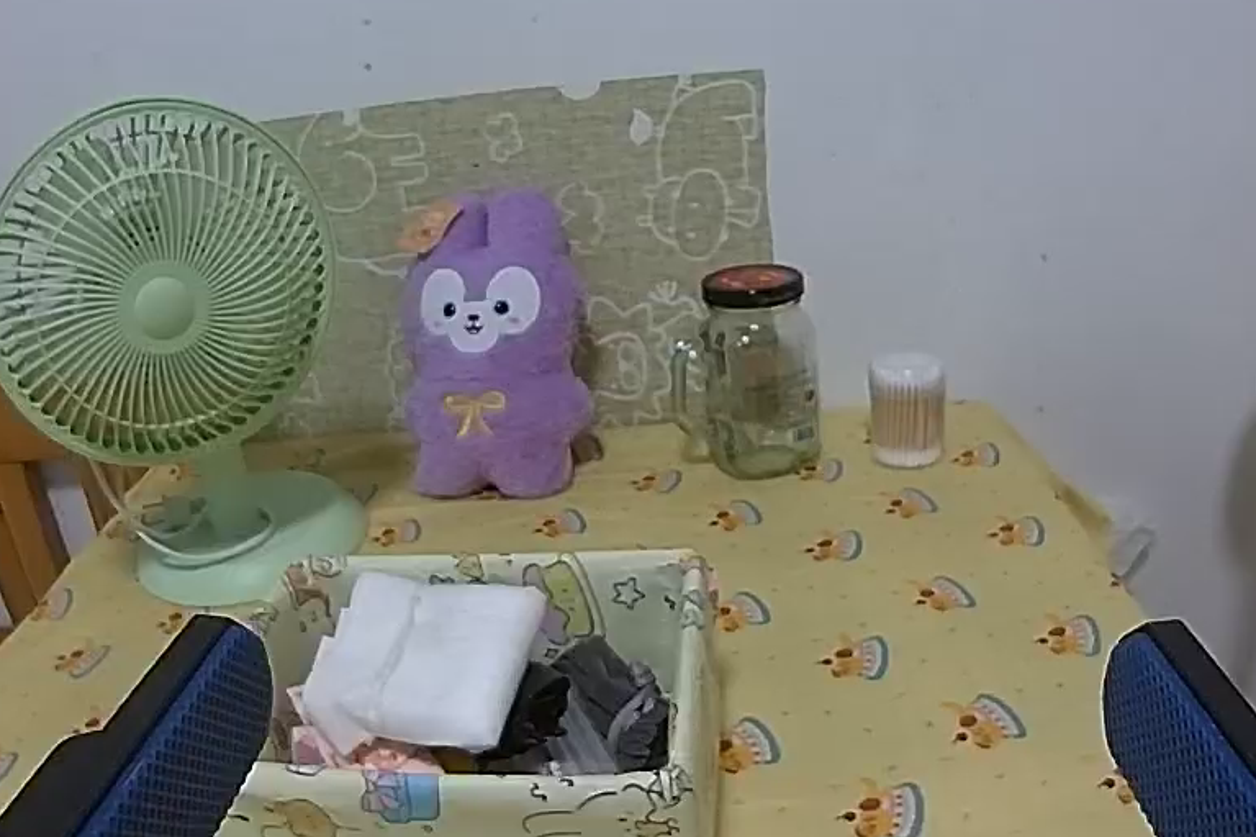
Query: Once the photo is flipped top to bottom, which side of the frame holds the white cloth at x=415, y=662, right or left?
Result: left
Query: Would a computed width ratio of the purple plush rabbit at x=496, y=410 over the white cloth at x=415, y=662 below one be a mistake?
Result: yes
Query: If the purple plush rabbit at x=496, y=410 and the white cloth at x=415, y=662 were each laid flat in a case, which would need the shorter case, the purple plush rabbit at x=496, y=410 or the white cloth at x=415, y=662?
Result: the white cloth
